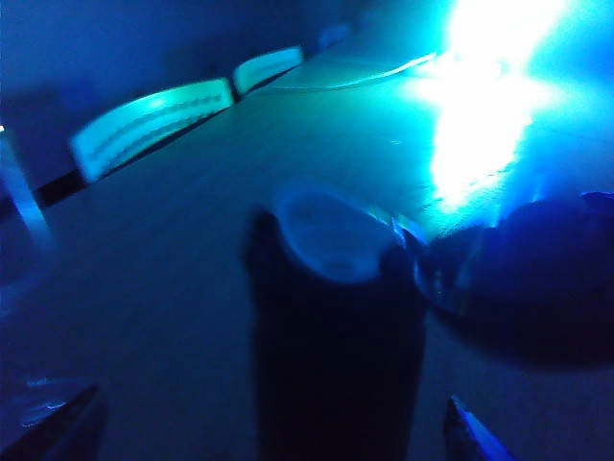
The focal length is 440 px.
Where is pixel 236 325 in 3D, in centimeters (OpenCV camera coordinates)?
(-7.3, 9.2, 42.0)

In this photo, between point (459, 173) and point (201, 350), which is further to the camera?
point (459, 173)

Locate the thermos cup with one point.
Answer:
(335,366)

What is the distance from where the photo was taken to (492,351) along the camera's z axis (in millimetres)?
383

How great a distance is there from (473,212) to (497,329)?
0.785 feet

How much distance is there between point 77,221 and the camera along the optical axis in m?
0.614

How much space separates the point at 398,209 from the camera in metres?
0.621

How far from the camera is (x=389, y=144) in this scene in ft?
2.833

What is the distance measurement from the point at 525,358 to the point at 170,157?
0.688 meters

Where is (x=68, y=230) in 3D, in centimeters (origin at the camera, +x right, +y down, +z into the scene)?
(-33.1, 0.1, 59.5)

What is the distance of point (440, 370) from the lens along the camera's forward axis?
367 mm

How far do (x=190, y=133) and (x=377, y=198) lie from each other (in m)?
0.499

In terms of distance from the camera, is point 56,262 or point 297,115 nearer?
point 56,262

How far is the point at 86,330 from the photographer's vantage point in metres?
0.420

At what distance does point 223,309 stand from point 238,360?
7.3cm

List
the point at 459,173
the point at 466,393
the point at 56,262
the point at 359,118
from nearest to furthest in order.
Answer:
1. the point at 466,393
2. the point at 56,262
3. the point at 459,173
4. the point at 359,118

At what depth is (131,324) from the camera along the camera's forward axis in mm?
426

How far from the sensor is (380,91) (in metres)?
1.256
